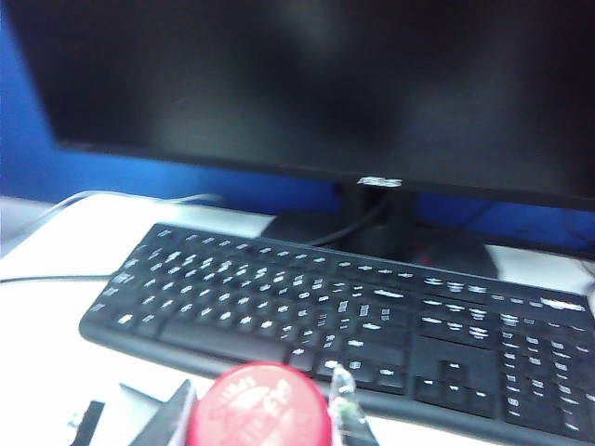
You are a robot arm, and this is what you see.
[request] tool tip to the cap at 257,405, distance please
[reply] 0.010m
